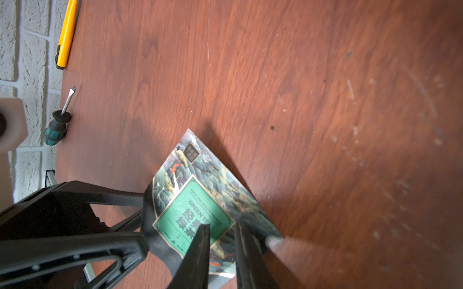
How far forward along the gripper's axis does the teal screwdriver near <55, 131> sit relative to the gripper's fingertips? about 23.6 cm
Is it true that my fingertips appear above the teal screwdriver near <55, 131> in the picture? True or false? false
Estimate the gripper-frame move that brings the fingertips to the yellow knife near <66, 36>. left by 29.8 cm; up by 11.7 cm; forward by 29.0 cm
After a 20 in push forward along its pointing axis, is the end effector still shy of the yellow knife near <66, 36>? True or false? false
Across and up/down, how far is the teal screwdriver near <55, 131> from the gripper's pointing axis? left by 34.1 cm; down by 4.2 cm
